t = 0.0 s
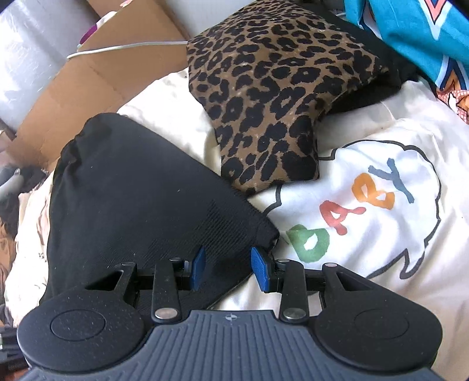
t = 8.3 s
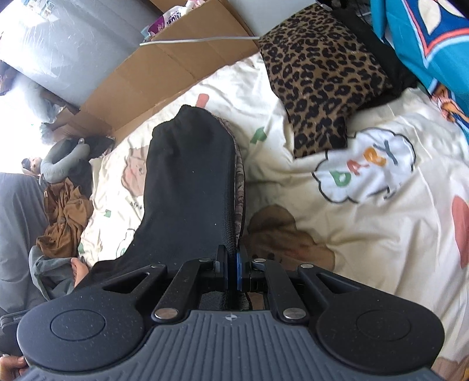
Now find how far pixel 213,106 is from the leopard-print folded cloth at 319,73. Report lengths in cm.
28.4 centimetres
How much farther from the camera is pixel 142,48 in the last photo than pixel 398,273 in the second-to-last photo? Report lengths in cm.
38.1 centimetres
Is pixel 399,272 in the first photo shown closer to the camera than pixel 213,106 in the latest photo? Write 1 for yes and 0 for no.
1
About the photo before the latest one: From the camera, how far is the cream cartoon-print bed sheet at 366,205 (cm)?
14.1 centimetres
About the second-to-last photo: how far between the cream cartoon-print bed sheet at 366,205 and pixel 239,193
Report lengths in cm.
10.1 centimetres
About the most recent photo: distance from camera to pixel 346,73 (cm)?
27.8 centimetres
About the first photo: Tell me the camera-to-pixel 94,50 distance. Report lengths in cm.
32.0 centimetres
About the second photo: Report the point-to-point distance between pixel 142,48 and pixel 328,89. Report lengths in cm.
52.8 centimetres
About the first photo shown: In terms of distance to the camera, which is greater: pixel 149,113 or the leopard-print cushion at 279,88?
pixel 149,113
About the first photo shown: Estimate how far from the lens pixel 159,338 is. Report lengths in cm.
4.6 centimetres
